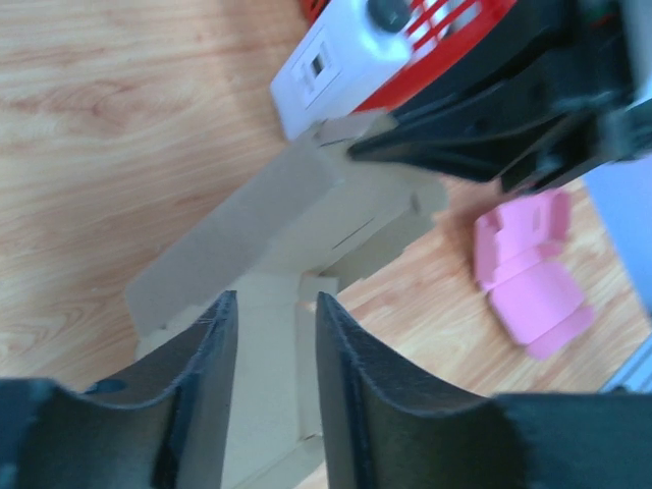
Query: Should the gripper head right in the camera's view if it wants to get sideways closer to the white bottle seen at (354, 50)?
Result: yes
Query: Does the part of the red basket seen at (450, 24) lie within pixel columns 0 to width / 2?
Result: no
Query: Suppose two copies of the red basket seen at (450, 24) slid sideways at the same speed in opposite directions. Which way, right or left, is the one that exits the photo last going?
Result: left
